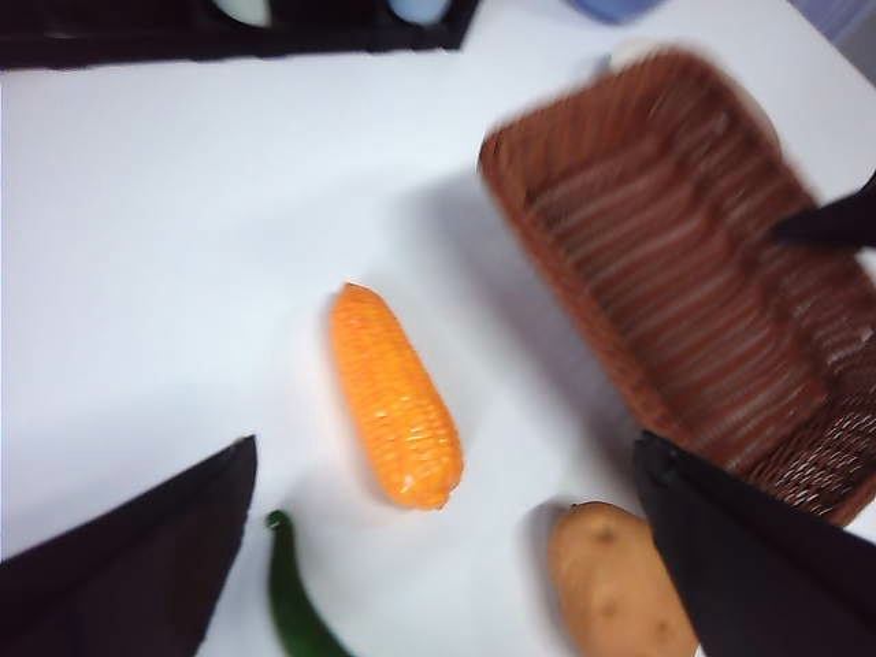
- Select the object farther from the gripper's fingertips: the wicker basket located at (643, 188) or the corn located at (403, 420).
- The wicker basket
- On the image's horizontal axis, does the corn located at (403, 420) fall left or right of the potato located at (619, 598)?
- Left
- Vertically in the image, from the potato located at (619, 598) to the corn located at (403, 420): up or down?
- Up
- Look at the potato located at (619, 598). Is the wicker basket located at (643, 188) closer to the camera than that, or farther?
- Farther
